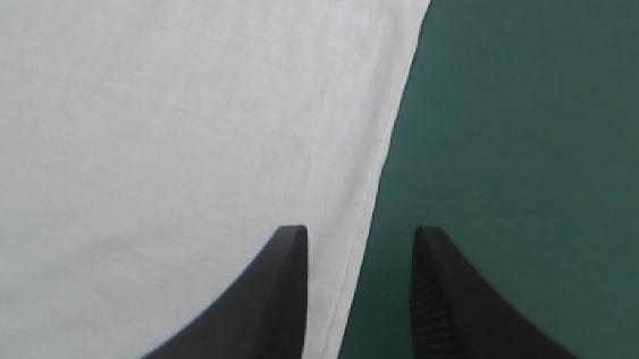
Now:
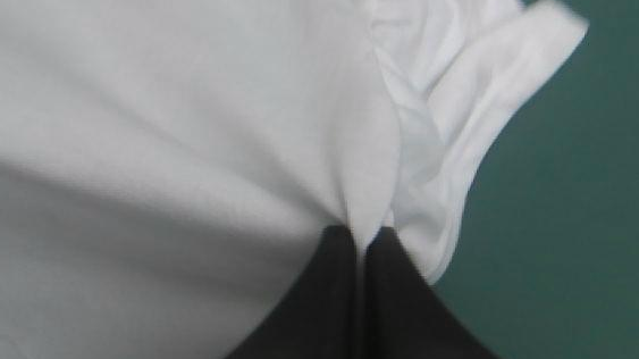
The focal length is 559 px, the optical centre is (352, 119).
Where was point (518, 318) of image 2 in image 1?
[571, 32]
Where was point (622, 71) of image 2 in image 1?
out of view
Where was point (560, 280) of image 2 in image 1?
[608, 1]
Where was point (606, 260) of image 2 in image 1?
out of view
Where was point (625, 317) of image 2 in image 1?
out of view
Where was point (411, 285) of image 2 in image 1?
on the gripper
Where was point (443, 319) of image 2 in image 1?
on the gripper
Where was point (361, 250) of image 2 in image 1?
on the gripper
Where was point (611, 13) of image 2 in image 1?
out of view
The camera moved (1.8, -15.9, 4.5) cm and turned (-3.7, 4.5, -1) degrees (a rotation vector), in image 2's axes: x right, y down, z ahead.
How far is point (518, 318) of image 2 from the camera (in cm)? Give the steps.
Same point in image 1: (571, 32)
Lens distortion: small
With the camera's turn undone = (571, 32) rotated by (3.7, -4.5, 1) degrees = (526, 1)
Disparity in y = 1 - 318 = -317 px
Pixels from centre = 1 - 119 = -118 px
Depth = (focal length * move down - pixels from centre * move ahead) / disparity = (559 * (-15.9) - (-118) * 4.5) / (-317) = (-8888.1 - (-531)) / (-317) = -8357.1 / (-317) = 26.4 cm
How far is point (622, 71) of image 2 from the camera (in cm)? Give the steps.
Same point in image 1: out of view, so can't triangulate
Estimated depth: about 28.3 cm
